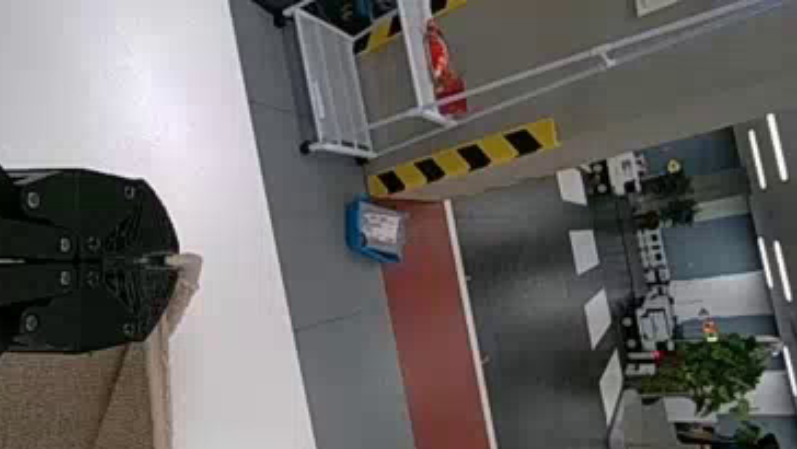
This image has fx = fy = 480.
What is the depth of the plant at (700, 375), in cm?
666.1
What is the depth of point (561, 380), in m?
4.342
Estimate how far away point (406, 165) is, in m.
1.993
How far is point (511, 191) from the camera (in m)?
4.102
